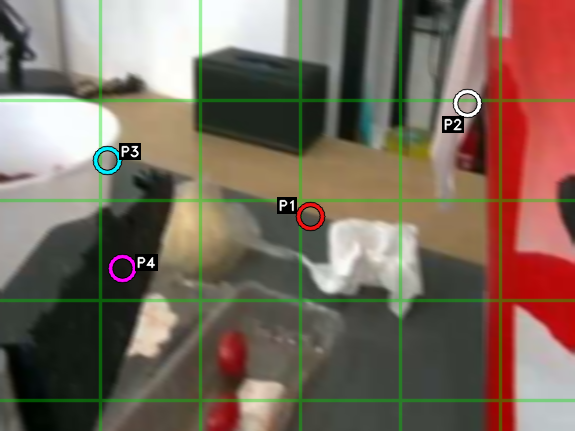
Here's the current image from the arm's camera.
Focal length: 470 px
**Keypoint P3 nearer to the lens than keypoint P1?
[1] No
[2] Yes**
2

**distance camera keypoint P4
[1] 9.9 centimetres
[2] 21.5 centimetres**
1

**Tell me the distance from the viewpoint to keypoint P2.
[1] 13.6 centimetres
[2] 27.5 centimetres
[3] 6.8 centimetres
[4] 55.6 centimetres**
2

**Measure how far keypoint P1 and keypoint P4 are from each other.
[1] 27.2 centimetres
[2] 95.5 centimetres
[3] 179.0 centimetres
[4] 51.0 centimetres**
4

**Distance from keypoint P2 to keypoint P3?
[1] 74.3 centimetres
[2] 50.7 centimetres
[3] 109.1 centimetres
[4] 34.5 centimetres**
4

